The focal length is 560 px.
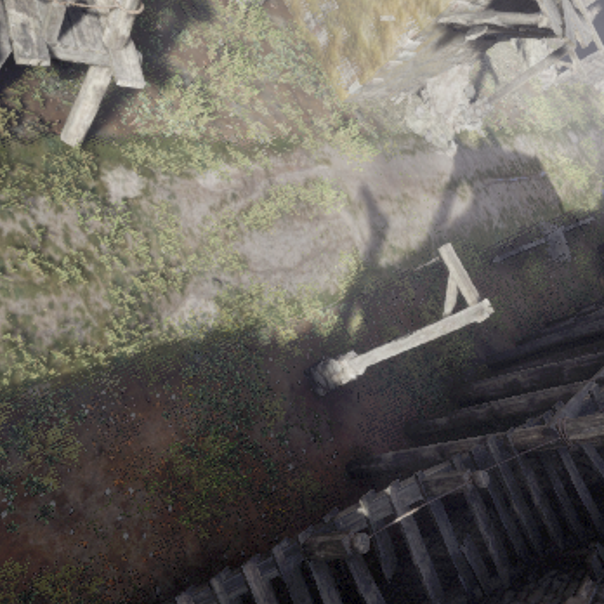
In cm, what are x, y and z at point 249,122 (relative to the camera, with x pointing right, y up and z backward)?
(-144, 497, -1529)

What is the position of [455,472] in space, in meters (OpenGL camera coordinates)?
(2.59, -2.86, -9.28)

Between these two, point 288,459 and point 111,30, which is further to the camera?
point 288,459

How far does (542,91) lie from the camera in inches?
1145

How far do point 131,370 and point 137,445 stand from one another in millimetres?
1397

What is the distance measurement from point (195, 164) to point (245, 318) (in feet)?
13.2

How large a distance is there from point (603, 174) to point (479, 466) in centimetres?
2569

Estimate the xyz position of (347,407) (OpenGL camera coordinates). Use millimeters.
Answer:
(1154, -2579, -13710)

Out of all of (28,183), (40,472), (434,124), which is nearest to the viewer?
(40,472)

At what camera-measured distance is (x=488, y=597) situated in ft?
30.7

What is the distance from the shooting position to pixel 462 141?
22.1 m

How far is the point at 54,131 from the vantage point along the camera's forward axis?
11.8m

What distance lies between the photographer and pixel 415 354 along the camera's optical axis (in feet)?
52.2

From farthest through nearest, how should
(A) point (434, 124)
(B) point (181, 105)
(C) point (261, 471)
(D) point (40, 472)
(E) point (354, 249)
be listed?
(A) point (434, 124)
(E) point (354, 249)
(B) point (181, 105)
(C) point (261, 471)
(D) point (40, 472)

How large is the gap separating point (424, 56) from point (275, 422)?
1293 centimetres

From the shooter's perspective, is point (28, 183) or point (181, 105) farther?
point (181, 105)

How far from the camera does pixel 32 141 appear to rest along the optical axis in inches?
448

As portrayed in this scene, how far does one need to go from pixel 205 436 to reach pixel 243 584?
8.96ft

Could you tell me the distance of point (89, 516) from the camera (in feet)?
30.6

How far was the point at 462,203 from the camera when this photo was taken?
66.4 ft

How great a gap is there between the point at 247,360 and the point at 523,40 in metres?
25.6

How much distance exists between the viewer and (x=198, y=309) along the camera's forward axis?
12.0 m

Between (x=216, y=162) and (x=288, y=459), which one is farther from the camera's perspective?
(x=216, y=162)
